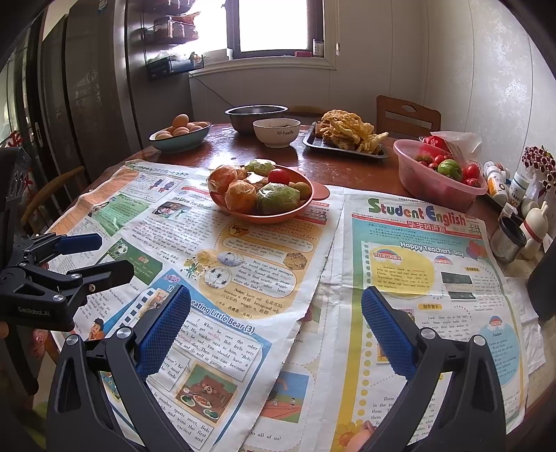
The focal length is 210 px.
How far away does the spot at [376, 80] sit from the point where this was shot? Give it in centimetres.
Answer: 95.8 cm
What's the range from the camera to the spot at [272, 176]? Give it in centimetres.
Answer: 27.7 cm
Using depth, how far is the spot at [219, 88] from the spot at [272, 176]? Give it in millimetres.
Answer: 1215 mm
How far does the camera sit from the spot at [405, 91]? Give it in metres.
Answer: 0.955 m
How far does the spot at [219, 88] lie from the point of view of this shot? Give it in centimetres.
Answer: 110.2 cm
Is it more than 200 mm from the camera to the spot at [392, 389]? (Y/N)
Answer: N
